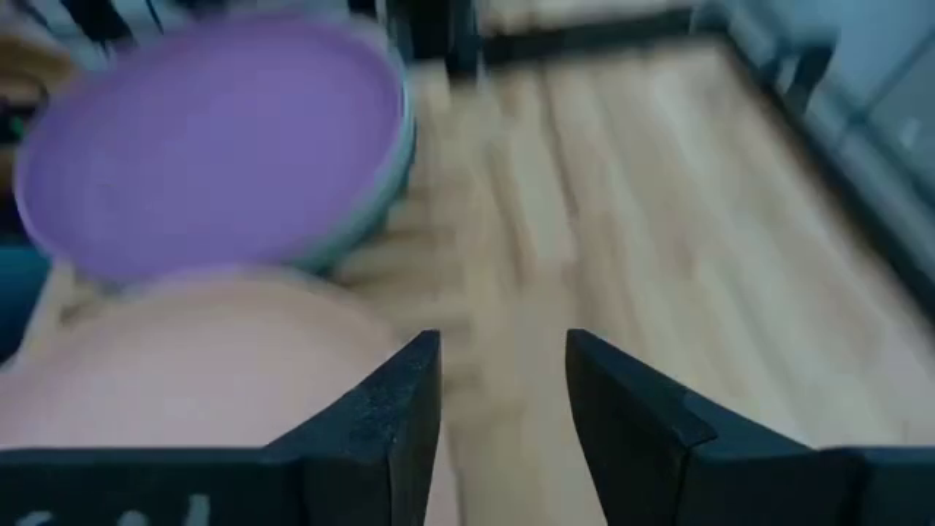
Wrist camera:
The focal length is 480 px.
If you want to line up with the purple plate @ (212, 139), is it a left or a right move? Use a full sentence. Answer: In the photo, the purple plate @ (212, 139) is found to the left of the gripper.
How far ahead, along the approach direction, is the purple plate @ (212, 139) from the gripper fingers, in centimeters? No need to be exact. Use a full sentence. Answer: The axial distance from the jaws to the purple plate @ (212, 139) is 18 centimeters.
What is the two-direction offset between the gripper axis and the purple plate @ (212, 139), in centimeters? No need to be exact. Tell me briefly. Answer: It's 16 centimeters to the left and 3 centimeters up.
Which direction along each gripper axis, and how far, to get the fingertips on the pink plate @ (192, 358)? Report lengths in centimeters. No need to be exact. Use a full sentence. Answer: Shift 13 centimeters to the left, 5 centimeters down and 8 centimeters forward.
